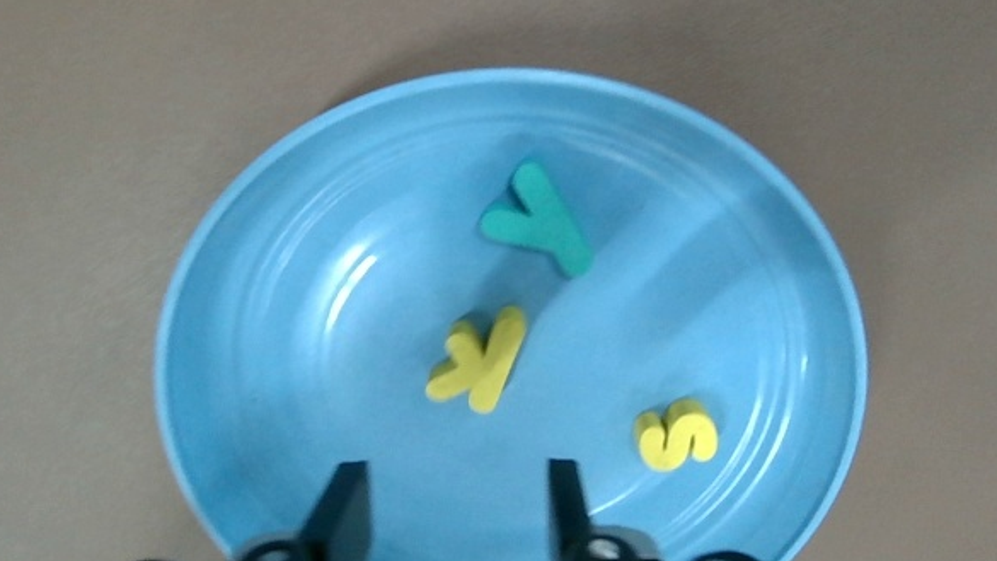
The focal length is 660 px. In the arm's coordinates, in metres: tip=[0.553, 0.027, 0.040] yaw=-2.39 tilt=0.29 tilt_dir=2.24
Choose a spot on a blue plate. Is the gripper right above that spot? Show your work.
Blue plate: pixel (290, 290)
Going straight down, the gripper lands at: (467, 411)
Error right in the image ~ -0.051 m
Error up in the image ~ 0.038 m
Image right, in the arm's axes = (cos(yaw), sin(yaw)) = (cos(-2.39), sin(-2.39)) = (-0.731, -0.683)
Image up, in the arm's axes = (-sin(yaw), cos(yaw)) = (0.683, -0.731)
Move = error right * image right + error up * image up = -0.051 * (-0.731, -0.683) + 0.038 * (0.683, -0.731) = (0.063, 0.007) m
New position = tip + move = (0.553, 0.027) + (0.063, 0.007) = (0.616, 0.034) m
Distance to move = sqrt(0.063**2 + 0.007**2) = 0.063 m
Lined up (within 0.02 m)? 0.063 >= 0.02, so no
